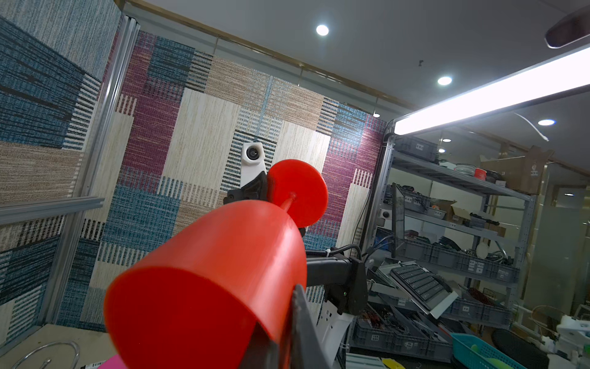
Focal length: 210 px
In three-dimensional space, how far apart are the surface at (x=195, y=136) and the surface at (x=163, y=113)? Answer: A string stretched from the surface at (x=195, y=136) to the surface at (x=163, y=113) would measure 5.1 inches.
When you look at this picture and think about how far things are from the camera, which would you say is nearer, the surface at (x=439, y=124) or the surface at (x=175, y=124)? Answer: Of the surface at (x=175, y=124) and the surface at (x=439, y=124), the one nearer the lens is the surface at (x=439, y=124).
I'm checking: the surface at (x=458, y=21) further than 100 inches from the camera? True or false? Answer: false
depth from camera for the surface at (x=195, y=136) Answer: The estimated depth of the surface at (x=195, y=136) from the camera is 29.0 inches.
How much deeper does the surface at (x=104, y=191) sit in the image than the surface at (x=87, y=47)? Answer: The difference in camera distance, the surface at (x=104, y=191) minus the surface at (x=87, y=47), is 4.9 inches.
Estimate the camera's range to the surface at (x=163, y=113). Answer: Judging by eye, the surface at (x=163, y=113) is 28.4 inches from the camera.
